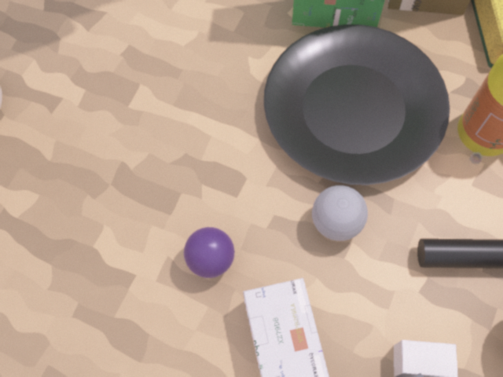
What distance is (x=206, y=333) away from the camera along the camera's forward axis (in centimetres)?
48.2

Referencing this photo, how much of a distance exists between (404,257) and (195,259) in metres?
0.18

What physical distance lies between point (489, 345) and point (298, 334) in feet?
0.53

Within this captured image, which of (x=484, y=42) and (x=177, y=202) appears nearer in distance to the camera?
(x=177, y=202)

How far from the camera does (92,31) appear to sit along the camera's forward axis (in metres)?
0.60

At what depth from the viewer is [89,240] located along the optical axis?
0.51 m

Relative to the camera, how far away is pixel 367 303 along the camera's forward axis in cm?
48.9

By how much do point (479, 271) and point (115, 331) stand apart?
1.029 feet

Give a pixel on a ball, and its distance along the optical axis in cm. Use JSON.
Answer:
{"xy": [209, 252], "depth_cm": 46.5}

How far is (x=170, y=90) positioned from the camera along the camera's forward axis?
572 mm

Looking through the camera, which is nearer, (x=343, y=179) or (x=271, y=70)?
(x=343, y=179)

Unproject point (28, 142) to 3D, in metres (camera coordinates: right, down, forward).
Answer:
(-0.212, -0.044, 0.553)

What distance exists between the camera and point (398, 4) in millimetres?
597

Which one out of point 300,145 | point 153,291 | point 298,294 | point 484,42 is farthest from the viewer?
point 484,42

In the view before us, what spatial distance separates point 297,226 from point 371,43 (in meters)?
0.20

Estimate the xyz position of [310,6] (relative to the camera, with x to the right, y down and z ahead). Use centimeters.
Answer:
(5.8, -17.9, 57.0)

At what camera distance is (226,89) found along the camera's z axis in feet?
1.88

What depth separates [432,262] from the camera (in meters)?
0.48
